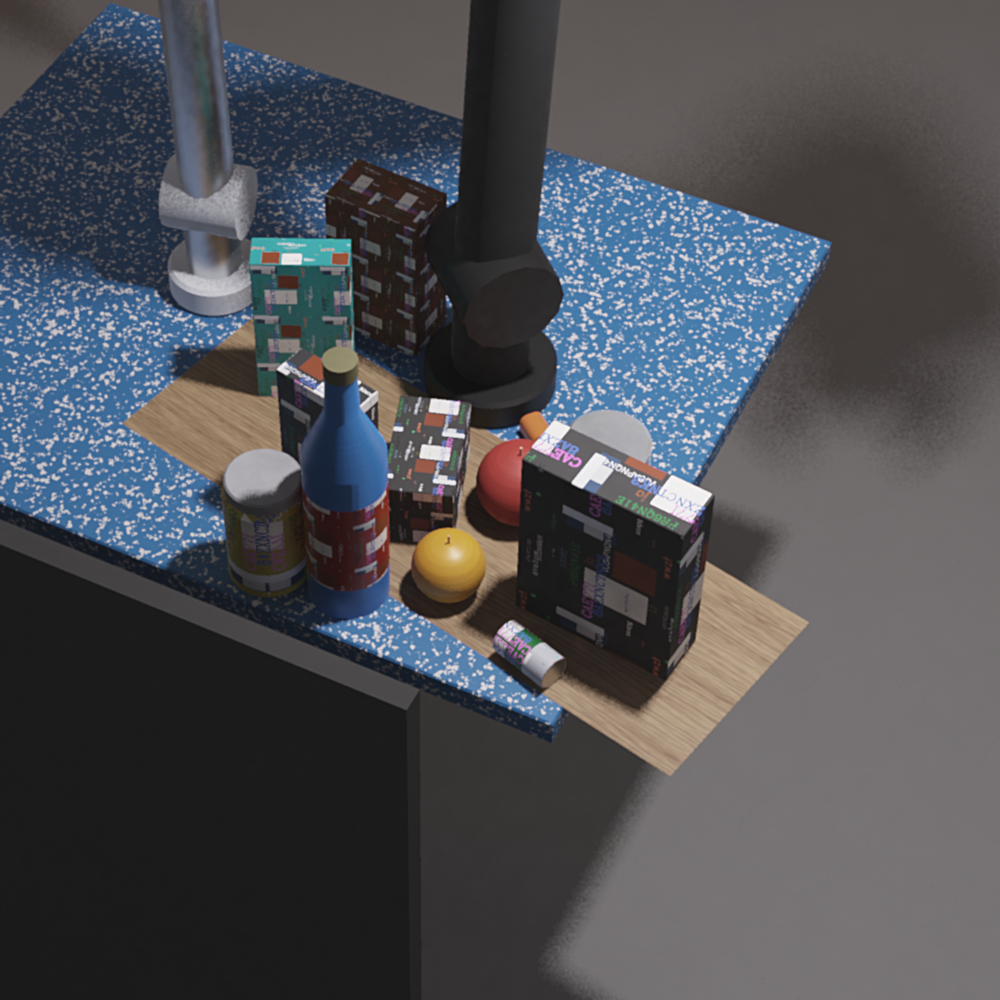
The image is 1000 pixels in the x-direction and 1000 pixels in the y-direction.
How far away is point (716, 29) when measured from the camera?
403.2 centimetres

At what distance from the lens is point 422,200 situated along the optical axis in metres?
2.36

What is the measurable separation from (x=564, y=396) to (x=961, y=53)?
183.3 centimetres

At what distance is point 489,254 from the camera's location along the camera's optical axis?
2258 mm

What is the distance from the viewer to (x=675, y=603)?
211.4 cm

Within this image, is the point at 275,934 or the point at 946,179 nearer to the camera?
the point at 275,934

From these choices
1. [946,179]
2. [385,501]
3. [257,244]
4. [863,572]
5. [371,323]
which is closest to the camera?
[385,501]

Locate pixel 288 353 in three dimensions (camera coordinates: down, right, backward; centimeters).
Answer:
(-14.2, -20.5, -237.2)

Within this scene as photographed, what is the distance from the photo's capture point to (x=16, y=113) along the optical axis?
2.69 meters

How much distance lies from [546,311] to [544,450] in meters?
0.25

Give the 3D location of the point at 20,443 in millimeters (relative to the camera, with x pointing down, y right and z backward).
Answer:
(-55, -465, -2372)

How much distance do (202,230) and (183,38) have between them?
237mm

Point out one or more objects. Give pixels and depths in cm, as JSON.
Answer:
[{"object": "battery", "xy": [529, 654], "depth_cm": 217.7}, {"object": "box", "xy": [299, 301], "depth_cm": 231.8}]

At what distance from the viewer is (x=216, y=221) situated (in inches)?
94.50

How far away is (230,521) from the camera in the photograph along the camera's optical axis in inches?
86.02

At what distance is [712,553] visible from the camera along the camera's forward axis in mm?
3293

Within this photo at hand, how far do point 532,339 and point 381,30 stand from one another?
1711 millimetres

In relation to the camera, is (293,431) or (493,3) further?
(293,431)
